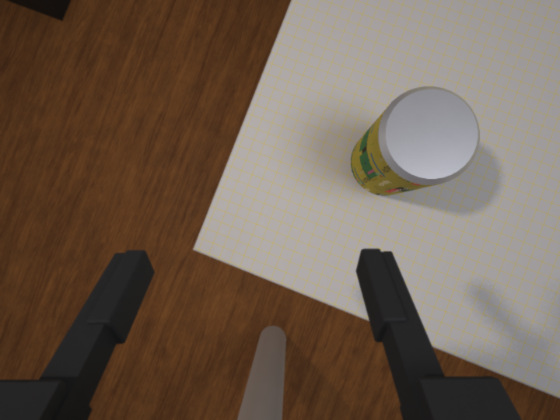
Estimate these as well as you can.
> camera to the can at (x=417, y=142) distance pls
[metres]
0.209 metres
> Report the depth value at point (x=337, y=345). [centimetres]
96.7 centimetres
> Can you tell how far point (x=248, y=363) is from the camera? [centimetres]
97.8 centimetres
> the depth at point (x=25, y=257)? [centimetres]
102.2 centimetres
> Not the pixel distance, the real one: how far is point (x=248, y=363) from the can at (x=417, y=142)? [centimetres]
98.2 centimetres
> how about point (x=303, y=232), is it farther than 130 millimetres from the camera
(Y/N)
Y
